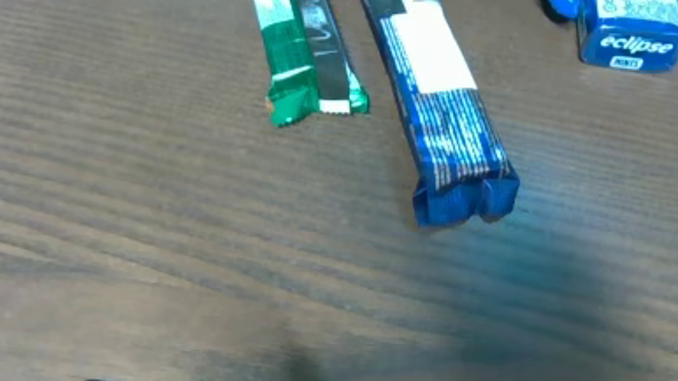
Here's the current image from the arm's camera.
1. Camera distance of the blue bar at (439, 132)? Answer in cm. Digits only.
19.8
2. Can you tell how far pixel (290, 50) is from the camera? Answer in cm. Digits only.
22.5
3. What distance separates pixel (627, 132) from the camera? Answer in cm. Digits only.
22.3
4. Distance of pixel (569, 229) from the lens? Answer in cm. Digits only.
20.1
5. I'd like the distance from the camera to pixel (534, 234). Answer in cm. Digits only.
20.0
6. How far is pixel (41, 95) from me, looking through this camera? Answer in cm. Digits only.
23.5
